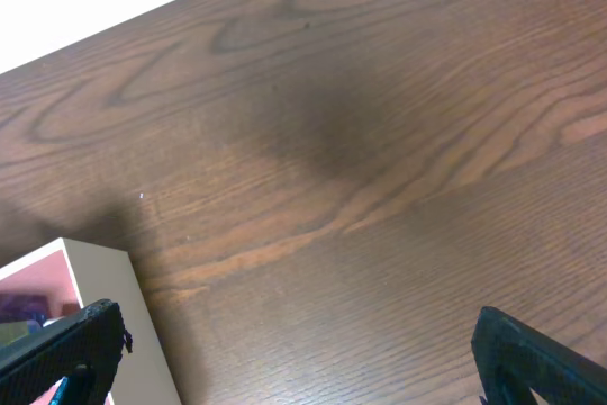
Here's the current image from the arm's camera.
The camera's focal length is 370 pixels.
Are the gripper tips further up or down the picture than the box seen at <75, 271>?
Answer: down
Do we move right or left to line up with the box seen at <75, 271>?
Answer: left
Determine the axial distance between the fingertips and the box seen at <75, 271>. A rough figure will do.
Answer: 158 millimetres
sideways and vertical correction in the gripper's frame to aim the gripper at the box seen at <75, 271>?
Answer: left: 168 millimetres, then down: 94 millimetres
